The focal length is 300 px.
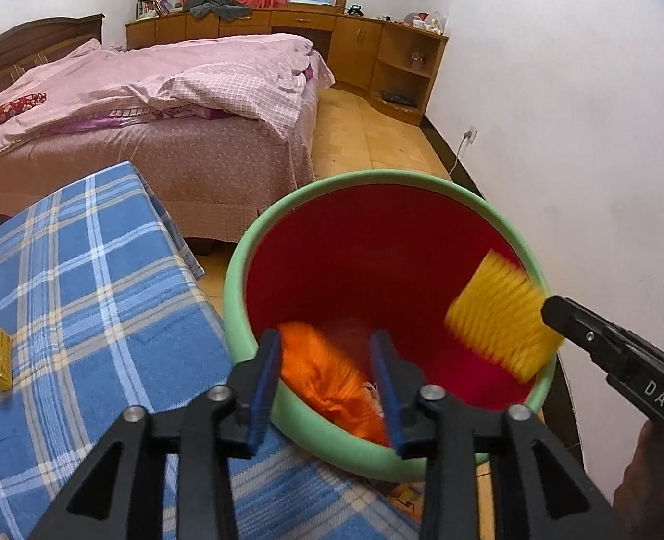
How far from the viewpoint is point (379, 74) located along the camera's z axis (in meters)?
2.13

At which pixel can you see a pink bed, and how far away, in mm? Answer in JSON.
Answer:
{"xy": [166, 103], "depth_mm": 546}

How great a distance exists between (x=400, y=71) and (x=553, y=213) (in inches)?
75.17

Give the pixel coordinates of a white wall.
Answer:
(574, 136)

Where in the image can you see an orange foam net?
(329,377)

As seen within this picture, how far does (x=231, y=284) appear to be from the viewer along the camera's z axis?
0.524 ft

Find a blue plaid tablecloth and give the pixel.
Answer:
(69, 281)

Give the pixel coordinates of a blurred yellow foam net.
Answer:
(502,324)

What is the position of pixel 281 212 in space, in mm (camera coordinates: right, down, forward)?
(-38, -43, 216)

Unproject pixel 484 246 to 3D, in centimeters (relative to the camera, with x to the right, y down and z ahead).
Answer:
(14.3, -2.2, 25.1)

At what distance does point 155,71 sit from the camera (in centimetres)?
78.6

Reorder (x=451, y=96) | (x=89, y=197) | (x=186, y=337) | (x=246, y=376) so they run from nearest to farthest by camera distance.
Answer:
1. (x=246, y=376)
2. (x=186, y=337)
3. (x=89, y=197)
4. (x=451, y=96)

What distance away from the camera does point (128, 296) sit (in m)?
0.17

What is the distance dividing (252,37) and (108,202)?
1.92m

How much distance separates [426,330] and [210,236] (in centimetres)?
64.5

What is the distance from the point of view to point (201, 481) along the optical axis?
46 millimetres

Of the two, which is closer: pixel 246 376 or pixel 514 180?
pixel 246 376

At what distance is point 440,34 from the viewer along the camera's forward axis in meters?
1.59

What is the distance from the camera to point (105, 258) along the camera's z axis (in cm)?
18.1

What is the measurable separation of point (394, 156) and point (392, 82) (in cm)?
106.7

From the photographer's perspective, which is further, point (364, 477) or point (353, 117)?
point (353, 117)

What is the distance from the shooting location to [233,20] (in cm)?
195.2
